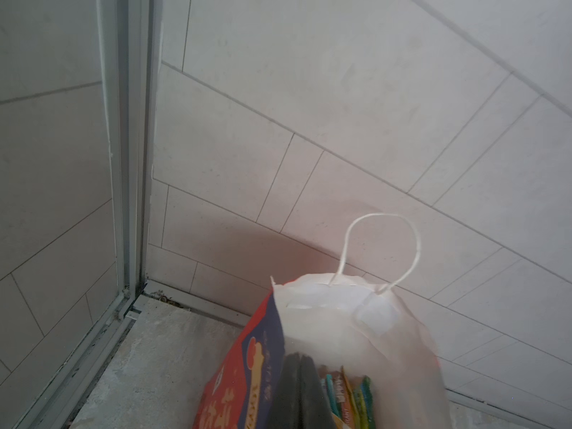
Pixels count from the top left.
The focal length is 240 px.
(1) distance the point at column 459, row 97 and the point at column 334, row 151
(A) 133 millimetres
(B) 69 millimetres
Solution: A
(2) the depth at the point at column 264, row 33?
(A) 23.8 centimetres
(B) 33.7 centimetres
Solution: A
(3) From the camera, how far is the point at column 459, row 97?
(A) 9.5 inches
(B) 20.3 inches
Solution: A
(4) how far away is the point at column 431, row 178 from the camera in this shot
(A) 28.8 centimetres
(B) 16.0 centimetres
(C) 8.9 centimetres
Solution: A
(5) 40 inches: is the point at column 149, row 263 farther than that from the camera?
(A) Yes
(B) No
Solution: B
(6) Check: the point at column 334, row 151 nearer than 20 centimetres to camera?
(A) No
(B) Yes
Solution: A
